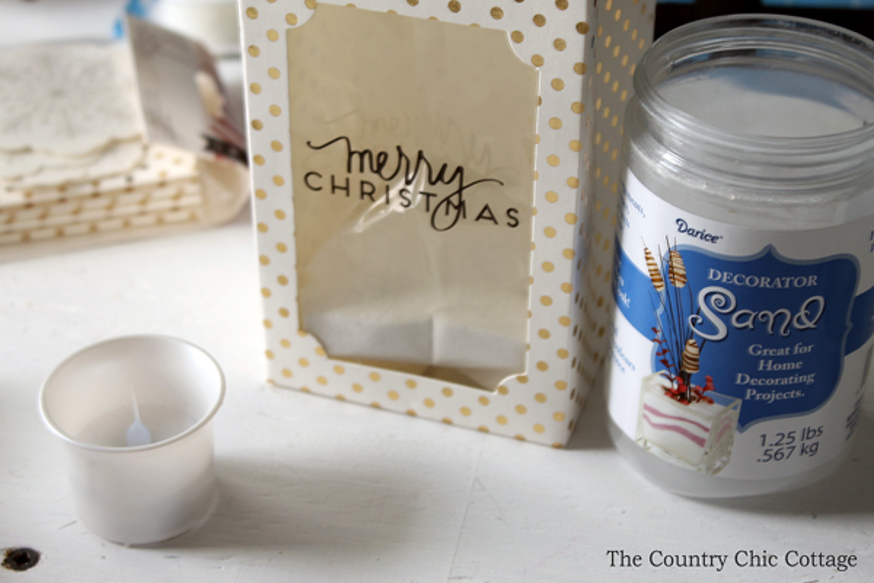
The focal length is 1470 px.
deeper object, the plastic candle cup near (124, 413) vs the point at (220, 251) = point at (220, 251)
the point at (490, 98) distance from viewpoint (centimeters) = 37.9
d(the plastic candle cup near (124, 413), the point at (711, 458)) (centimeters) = 16.0
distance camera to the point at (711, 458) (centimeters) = 38.6
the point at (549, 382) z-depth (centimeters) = 40.6
